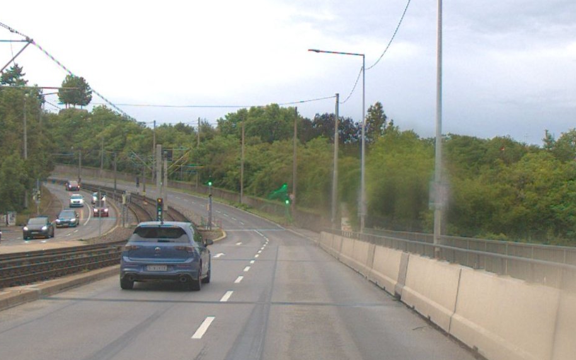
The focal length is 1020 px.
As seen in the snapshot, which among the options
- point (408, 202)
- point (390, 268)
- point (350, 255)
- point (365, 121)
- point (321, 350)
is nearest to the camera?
point (321, 350)

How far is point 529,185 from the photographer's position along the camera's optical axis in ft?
240

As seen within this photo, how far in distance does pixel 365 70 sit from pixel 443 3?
29.2 meters

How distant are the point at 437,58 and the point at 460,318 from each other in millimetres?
16944

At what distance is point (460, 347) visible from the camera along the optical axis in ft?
42.1

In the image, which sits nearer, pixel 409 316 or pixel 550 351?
pixel 550 351

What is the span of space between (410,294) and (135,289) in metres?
6.75

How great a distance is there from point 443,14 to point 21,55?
12.2m

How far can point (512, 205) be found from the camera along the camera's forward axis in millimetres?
71401

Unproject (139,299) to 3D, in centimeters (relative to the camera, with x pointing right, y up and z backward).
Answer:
(-299, -230, -2047)

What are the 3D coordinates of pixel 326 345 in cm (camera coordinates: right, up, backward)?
(49, -203, -1305)

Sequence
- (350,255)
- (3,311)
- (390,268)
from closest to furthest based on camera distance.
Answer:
(3,311)
(390,268)
(350,255)

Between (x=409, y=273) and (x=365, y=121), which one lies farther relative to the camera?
(x=365, y=121)

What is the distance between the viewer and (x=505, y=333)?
11.2 m

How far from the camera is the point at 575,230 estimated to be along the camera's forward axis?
72.0 m

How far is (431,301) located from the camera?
1677 cm

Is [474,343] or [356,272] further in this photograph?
[356,272]

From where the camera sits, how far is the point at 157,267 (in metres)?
21.0

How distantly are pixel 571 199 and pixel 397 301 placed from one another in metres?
56.4

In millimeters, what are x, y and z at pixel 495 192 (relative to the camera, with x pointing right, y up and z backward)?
(14613, -841, -71776)

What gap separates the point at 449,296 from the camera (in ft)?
50.0

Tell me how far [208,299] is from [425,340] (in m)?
7.57

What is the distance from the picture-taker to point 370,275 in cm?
2777
